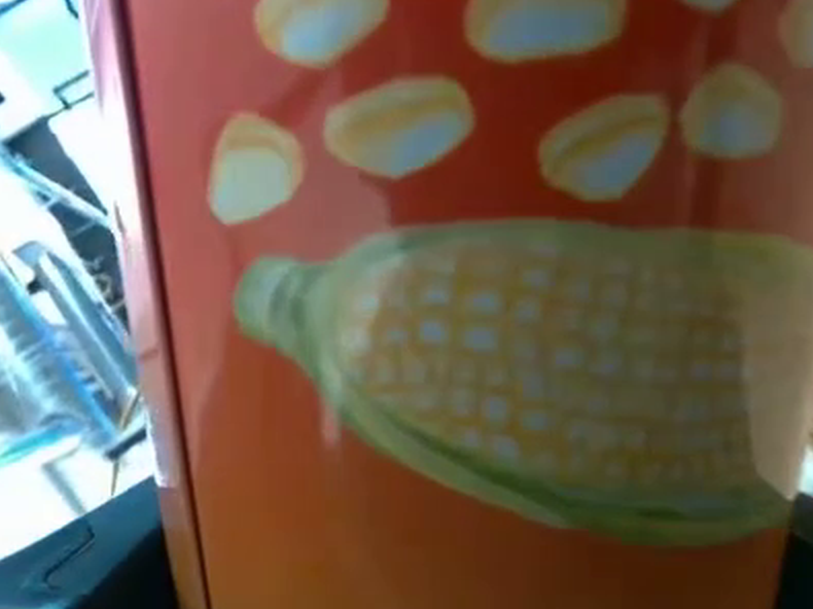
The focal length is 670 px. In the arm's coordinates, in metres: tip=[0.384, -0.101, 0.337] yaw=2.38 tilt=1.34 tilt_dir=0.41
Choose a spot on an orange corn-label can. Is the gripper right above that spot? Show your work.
Orange corn-label can: at (495, 381)
Going straight down, the gripper lands: right of the image
Error right in the image ~ -0.009 m
Error up in the image ~ 0.053 m
Image right, in the arm's axes = (cos(yaw), sin(yaw)) = (cos(2.38), sin(2.38)) = (-0.724, 0.690)
Image up, in the arm's axes = (-sin(yaw), cos(yaw)) = (-0.690, -0.724)
Move = error right * image right + error up * image up = -0.009 * (-0.724, 0.690) + 0.053 * (-0.690, -0.724) = (-0.030, -0.045) m
New position = tip + move = (0.384, -0.101) + (-0.030, -0.045) = (0.354, -0.146) m
Distance to move = sqrt((-0.030)**2 + (-0.045)**2) = 0.054 m
Lined up (within 0.02 m)? 0.054 >= 0.02, so no
